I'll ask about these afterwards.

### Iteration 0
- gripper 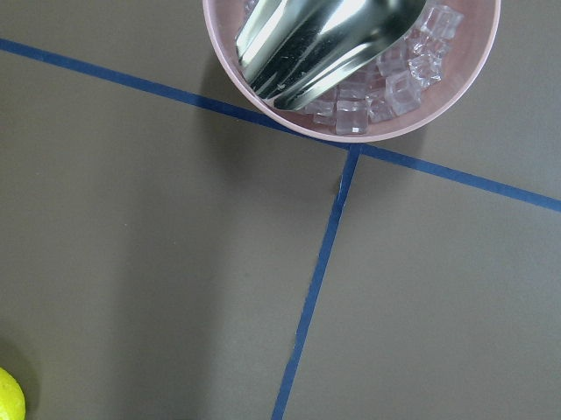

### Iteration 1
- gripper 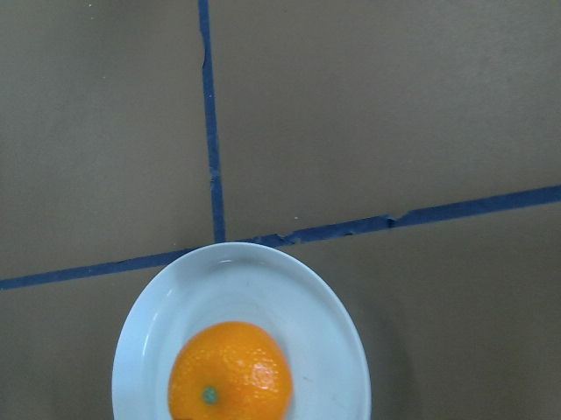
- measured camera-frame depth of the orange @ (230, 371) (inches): 10
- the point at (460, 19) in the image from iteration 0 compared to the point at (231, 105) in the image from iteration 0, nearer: point at (460, 19) in the image from iteration 0
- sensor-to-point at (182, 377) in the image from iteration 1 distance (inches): 10
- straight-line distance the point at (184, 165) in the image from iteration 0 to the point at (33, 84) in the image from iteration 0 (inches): 6
